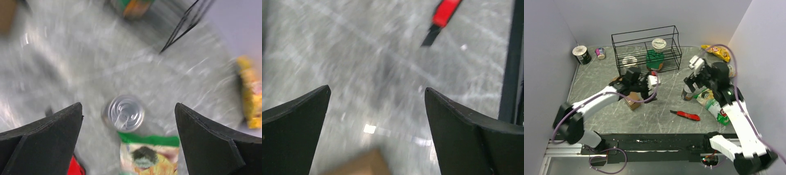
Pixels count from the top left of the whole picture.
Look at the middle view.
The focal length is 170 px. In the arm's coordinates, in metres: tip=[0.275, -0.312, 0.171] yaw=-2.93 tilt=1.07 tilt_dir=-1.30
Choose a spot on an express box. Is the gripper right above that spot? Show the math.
Express box: pixel (370, 164)
Spot straight below the gripper: (389, 97)
Offset right in the image ≈ -0.019 m
Offset up in the image ≈ -0.088 m
Image right, in the arm's axes = (cos(yaw), sin(yaw)) = (cos(-2.93), sin(-2.93)) = (-0.978, -0.210)
Image up, in the arm's axes = (-sin(yaw), cos(yaw)) = (0.210, -0.978)
Move = offset right · image right + offset up · image up = -0.019 · (-0.978, -0.210) + (-0.088) · (0.210, -0.978) = (0.000, 0.090) m
Goal = tip + move = (0.275, -0.312) + (0.000, 0.090) = (0.275, -0.222) m
Length of the move = √(0.000² + 0.090²) = 0.090 m
Lined up (within 0.02 m)? 0.090 ≥ 0.02, so no
